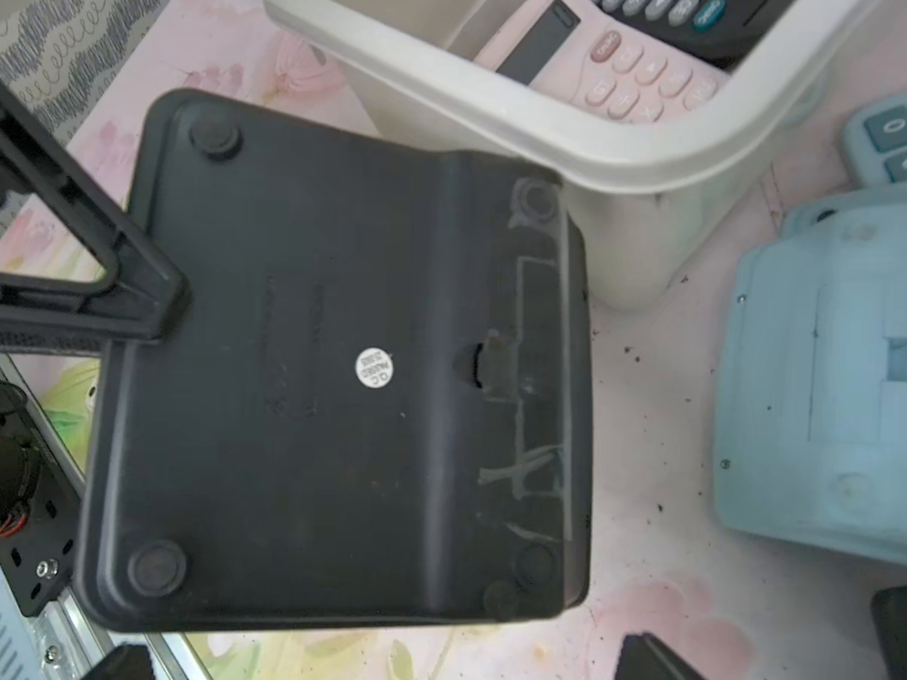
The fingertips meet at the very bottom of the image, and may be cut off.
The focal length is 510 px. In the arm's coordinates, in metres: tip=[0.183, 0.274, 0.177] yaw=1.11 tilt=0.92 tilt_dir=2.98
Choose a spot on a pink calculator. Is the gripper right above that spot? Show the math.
Pink calculator: pixel (560, 49)
Where the gripper would land: (510, 630)
Gap right in the picture ≈ 0.060 m
Gap up in the picture ≈ 0.275 m
Picture right, in the arm's axes = (cos(yaw), sin(yaw)) = (cos(1.11), sin(1.11)) = (0.445, 0.896)
Picture up, in the arm's axes = (-sin(yaw), cos(yaw)) = (-0.896, 0.445)
Move = gap right · picture right + gap up · picture up = 0.060 · (0.445, 0.896) + 0.275 · (-0.896, 0.445) = (-0.220, 0.176) m
New position = tip + move = (0.183, 0.274) + (-0.220, 0.176) = (-0.037, 0.450) m
Distance to move = √((-0.220)² + 0.176²) = 0.282 m
Lined up (within 0.02 m)? 0.282 ≥ 0.02, so no
